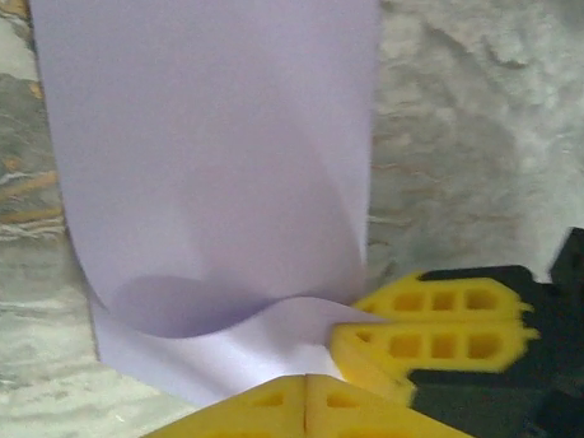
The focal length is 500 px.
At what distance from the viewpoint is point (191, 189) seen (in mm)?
138

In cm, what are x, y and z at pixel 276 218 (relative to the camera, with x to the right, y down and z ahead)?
(-0.5, 0.0, 15.8)

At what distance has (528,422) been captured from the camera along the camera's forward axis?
0.466ft

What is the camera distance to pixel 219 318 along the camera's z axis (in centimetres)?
15.1

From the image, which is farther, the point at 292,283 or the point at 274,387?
the point at 292,283

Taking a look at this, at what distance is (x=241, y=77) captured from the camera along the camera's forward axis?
0.14 metres

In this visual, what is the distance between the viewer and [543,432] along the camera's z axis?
0.15 meters

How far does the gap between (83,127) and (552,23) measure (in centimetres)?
23.6

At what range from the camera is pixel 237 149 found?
5.70 inches

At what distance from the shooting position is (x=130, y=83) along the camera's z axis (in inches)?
4.80

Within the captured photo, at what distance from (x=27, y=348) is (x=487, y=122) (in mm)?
201

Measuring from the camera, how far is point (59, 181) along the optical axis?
116mm

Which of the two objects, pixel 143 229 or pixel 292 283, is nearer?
pixel 143 229

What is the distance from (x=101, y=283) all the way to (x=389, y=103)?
0.12m

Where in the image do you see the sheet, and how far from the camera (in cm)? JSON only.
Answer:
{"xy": [206, 126], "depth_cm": 13.7}

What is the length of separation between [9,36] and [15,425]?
0.09 metres

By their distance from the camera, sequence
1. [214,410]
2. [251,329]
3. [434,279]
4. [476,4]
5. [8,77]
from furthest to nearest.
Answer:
[476,4], [434,279], [251,329], [8,77], [214,410]

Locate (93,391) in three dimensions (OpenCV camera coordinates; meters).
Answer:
(-0.052, 0.045, 0.130)
